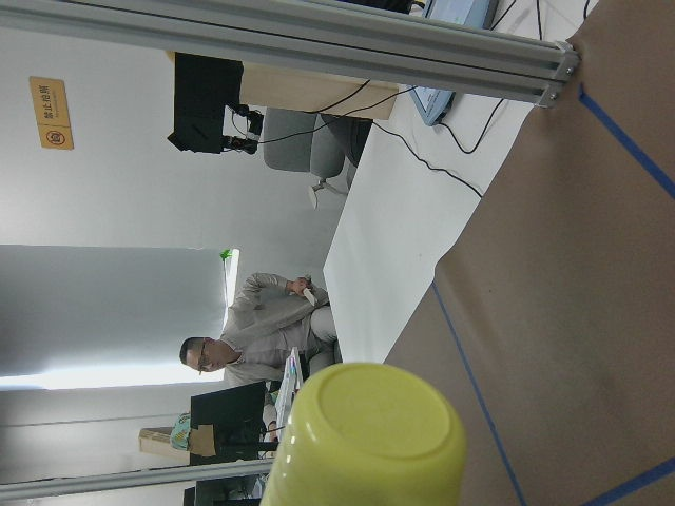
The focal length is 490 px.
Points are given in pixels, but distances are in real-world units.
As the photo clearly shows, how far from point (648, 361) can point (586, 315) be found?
8.1 centimetres

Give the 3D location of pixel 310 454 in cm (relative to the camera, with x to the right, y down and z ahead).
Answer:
(-0.9, 6.2, 14.8)

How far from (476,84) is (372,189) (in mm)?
868

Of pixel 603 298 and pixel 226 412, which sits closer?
pixel 603 298

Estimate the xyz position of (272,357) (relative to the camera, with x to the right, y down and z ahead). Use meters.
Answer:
(-0.360, 0.581, 2.655)

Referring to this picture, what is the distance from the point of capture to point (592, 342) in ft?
1.709

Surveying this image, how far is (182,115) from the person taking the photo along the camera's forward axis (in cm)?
118.0

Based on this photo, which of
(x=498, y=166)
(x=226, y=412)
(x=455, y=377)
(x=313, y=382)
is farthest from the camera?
(x=226, y=412)

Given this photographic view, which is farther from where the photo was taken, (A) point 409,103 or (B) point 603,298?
(A) point 409,103

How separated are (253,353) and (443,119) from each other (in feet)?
6.422

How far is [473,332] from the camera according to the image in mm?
732

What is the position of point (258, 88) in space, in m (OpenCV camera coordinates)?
(-0.192, -0.394, 1.175)

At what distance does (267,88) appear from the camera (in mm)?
1179

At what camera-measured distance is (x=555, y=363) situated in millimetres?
572

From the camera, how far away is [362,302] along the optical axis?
1458mm

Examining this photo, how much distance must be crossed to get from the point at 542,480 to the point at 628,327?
0.763 feet

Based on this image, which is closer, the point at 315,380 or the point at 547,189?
the point at 315,380

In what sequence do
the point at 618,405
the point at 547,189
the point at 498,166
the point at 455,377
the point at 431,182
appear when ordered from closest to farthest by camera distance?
the point at 618,405 → the point at 547,189 → the point at 455,377 → the point at 498,166 → the point at 431,182

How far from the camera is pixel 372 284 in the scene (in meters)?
1.380

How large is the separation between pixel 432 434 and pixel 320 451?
37 mm

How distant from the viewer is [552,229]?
0.581 meters

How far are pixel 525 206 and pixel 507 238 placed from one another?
54 mm

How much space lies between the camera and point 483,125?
89.3 cm
